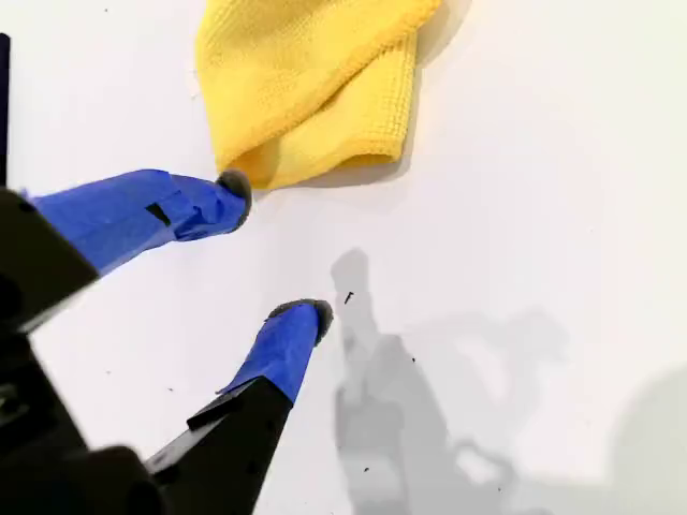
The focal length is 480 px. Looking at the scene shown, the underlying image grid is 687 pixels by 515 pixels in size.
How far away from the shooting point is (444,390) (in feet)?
0.53

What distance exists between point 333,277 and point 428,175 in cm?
5.3

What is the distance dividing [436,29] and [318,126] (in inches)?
2.12

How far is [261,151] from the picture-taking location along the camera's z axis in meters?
0.21

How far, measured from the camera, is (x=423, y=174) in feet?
0.55

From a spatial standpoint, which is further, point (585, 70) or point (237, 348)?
point (237, 348)

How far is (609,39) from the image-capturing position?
0.14m

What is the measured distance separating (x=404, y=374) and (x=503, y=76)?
10.3 centimetres

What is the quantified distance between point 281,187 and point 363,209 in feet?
0.14

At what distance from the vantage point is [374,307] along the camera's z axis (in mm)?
177

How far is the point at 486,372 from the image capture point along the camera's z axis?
15.3 centimetres

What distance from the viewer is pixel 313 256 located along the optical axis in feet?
0.63

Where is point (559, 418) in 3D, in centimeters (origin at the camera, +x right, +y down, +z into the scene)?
(6.1, 4.7, 14.0)

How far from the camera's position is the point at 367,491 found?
0.18 m

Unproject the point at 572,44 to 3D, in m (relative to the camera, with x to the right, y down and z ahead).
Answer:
(0.065, -0.062, 0.142)

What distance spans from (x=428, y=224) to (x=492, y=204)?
22mm

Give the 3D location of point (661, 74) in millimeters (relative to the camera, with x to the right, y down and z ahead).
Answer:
(84, -49, 130)

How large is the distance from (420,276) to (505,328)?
3.3 cm

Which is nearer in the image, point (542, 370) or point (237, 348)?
point (542, 370)

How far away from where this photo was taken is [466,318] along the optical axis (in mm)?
158

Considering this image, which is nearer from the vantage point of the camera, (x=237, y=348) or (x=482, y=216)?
(x=482, y=216)
